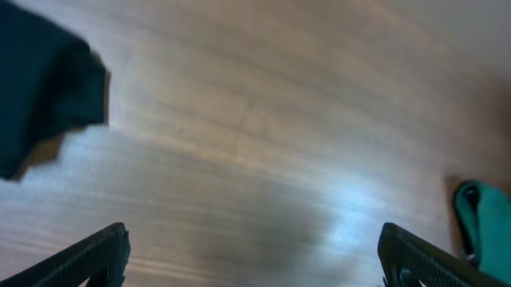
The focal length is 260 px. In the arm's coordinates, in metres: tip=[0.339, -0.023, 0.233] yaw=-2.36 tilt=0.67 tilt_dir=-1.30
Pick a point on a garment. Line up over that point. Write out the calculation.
Garment: pixel (52, 72)
Where the gripper would land: (182, 192)
Gap right in the picture ≈ -0.130 m
Gap up in the picture ≈ 0.115 m
Picture right, in the arm's axes = (cos(yaw), sin(yaw)) = (cos(-2.36), sin(-2.36)) = (-0.710, -0.704)
Picture up, in the arm's axes = (-sin(yaw), cos(yaw)) = (0.704, -0.710)
Move = gap right × picture right + gap up × picture up = -0.130 × (-0.710, -0.704) + 0.115 × (0.704, -0.710) = (0.173, 0.010) m
Goal = tip + move = (0.339, -0.023) + (0.173, 0.010) = (0.512, -0.013) m
Length of the move = √(0.173² + 0.010²) = 0.173 m
Already lined up (within 0.02 m)? 0.173 ≥ 0.02, so no
